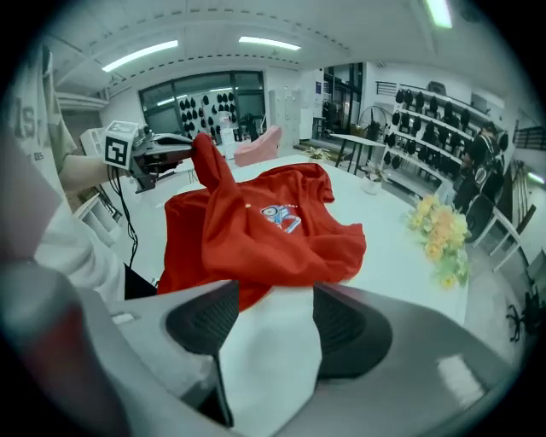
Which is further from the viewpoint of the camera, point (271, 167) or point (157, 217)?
point (157, 217)

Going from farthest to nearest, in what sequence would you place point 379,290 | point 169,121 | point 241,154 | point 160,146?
point 169,121, point 241,154, point 160,146, point 379,290

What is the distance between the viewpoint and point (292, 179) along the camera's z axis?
349 mm

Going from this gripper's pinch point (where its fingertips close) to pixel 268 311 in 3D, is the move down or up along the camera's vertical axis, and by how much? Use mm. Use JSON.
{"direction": "down", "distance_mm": 73}

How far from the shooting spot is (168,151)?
19.4 cm

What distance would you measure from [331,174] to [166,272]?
1.797ft

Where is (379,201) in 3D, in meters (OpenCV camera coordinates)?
(0.309, -0.051, 0.308)

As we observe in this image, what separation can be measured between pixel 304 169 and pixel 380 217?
25.7cm

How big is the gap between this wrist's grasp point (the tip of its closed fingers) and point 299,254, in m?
0.09

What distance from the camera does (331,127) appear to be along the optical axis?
176.13 inches

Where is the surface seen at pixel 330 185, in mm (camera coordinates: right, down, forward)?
(163, -93, 336)

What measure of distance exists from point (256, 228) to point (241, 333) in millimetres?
159

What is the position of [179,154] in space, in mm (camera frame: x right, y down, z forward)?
(-190, -131, 214)

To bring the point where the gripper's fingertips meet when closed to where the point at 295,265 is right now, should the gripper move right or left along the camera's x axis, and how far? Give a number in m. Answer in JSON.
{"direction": "right", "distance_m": 0.040}

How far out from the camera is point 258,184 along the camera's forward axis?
386 millimetres

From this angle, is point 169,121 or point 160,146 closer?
point 160,146

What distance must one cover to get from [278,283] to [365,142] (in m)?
2.17

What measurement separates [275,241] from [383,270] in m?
0.19

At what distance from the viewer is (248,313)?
152 millimetres

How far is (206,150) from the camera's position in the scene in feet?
0.73

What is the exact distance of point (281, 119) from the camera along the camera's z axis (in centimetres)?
331.0

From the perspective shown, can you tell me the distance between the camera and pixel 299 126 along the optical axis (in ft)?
12.11

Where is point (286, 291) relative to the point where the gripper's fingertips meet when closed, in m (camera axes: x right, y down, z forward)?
(0.027, 0.052, 0.065)

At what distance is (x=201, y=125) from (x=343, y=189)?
4282 millimetres

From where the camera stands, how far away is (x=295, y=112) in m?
3.32

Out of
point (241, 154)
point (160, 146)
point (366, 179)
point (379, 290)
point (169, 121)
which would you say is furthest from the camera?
point (169, 121)

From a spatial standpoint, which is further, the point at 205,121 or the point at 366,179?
the point at 205,121
